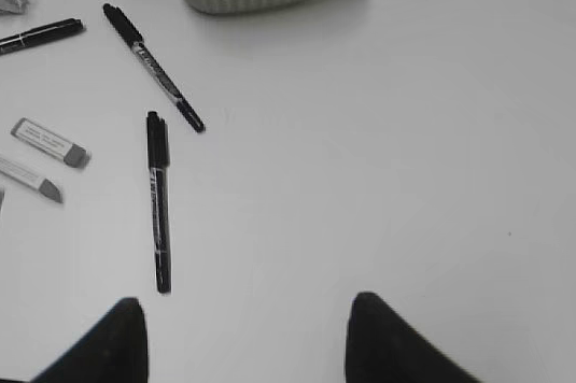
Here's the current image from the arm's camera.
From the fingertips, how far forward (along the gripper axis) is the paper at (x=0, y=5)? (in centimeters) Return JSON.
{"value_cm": 38.3}
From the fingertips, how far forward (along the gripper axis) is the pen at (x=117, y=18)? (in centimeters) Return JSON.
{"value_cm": 37.2}
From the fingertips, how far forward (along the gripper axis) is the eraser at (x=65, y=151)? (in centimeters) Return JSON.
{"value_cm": 29.0}
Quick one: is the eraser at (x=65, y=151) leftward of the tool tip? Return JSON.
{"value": true}
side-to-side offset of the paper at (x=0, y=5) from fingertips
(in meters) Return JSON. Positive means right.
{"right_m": -0.199}
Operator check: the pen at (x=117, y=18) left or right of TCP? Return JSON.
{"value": "left"}
